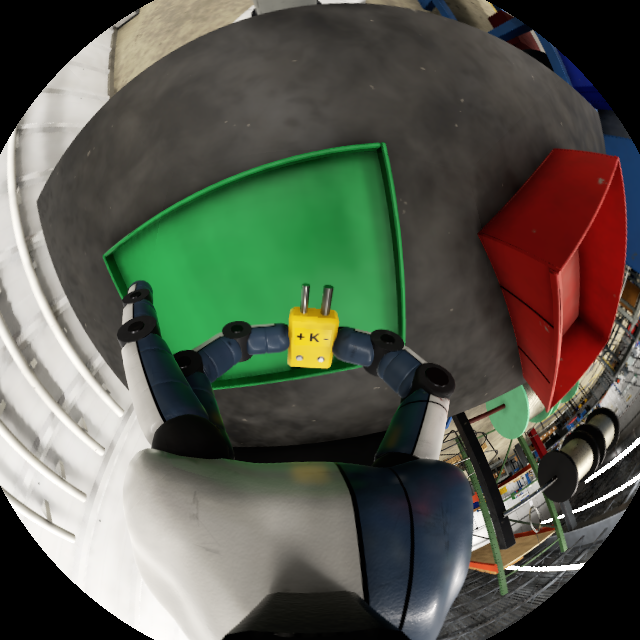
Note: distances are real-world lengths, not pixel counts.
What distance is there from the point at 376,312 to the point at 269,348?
12.3cm

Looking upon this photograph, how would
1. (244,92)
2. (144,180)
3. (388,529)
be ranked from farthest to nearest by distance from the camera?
(144,180), (244,92), (388,529)

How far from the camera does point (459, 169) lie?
0.427 ft

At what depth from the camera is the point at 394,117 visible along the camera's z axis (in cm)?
11.0

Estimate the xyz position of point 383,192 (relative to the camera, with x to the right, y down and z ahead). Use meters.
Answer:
(0.049, -0.099, 0.143)

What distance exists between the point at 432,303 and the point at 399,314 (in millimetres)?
43

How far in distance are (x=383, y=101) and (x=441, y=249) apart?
141 mm

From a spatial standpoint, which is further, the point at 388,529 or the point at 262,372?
the point at 262,372

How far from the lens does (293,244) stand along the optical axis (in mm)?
165

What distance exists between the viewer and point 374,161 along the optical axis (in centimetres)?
13.0

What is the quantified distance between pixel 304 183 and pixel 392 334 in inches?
4.86

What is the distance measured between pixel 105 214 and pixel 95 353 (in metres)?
0.92

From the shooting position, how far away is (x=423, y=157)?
128 millimetres

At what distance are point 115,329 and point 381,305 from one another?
1.119 ft

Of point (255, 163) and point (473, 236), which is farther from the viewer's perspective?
point (473, 236)

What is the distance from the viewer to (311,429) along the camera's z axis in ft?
1.04

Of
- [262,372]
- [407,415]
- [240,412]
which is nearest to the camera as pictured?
[407,415]

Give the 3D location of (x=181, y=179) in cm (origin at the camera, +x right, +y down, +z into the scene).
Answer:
(-11.6, -11.8, 12.9)

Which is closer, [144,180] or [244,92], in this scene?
[244,92]

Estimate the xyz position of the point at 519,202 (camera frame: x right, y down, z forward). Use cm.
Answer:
(19.4, -11.4, 12.5)

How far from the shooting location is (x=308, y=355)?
119 millimetres

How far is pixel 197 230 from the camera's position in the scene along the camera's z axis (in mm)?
152

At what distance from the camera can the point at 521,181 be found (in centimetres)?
12.4
